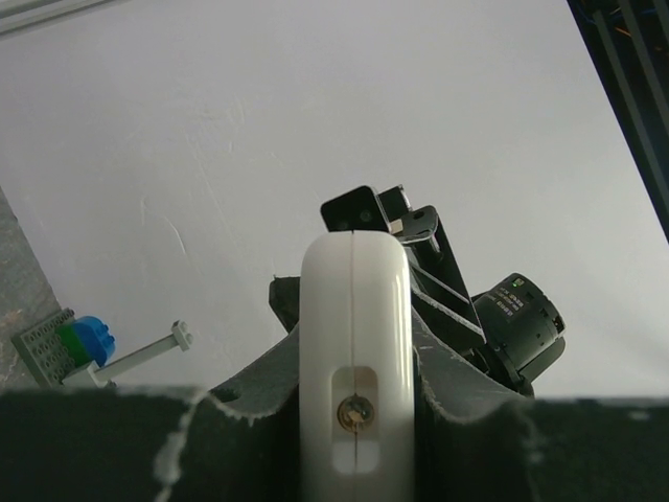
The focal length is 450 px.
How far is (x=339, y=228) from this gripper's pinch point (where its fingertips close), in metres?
0.18

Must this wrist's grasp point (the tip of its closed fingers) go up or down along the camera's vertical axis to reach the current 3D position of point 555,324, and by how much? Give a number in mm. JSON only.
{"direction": "down", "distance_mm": 33}

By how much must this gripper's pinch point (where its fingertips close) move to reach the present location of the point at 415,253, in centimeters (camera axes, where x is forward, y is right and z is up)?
(9.2, 3.5, 1.8)

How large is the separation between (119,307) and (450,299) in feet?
1.88

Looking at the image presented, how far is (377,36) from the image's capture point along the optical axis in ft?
2.37

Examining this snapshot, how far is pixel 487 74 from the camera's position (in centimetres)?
73.8

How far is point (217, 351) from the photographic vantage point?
678 mm

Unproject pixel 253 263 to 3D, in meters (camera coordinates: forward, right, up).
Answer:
(0.689, -0.121, -0.018)

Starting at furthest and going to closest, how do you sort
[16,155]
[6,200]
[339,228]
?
[16,155] → [6,200] → [339,228]

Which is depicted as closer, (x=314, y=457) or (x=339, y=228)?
(x=314, y=457)

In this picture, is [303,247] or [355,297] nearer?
[355,297]

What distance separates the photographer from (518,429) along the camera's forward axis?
0.03m

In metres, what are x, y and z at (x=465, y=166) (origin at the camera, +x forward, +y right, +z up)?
(0.730, 0.217, 0.139)

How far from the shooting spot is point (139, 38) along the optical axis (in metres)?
0.68

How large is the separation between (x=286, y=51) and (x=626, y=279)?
0.69m

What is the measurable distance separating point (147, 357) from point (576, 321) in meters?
0.67

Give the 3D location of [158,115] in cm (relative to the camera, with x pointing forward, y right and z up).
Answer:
(68.1, -25.8, 19.9)

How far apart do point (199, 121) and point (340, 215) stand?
1.482ft

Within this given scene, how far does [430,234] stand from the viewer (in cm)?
24.6

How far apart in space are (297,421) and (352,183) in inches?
25.52

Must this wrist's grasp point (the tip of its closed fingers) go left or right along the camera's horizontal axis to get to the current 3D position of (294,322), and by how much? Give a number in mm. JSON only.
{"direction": "left", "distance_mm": 25}

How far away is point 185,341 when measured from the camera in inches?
21.54

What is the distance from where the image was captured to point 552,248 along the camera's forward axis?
0.74 metres

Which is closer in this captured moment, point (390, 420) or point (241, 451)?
point (241, 451)

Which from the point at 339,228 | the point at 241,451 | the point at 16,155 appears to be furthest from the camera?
the point at 16,155

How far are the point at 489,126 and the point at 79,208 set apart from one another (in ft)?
2.10

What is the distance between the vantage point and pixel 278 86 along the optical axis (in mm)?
702
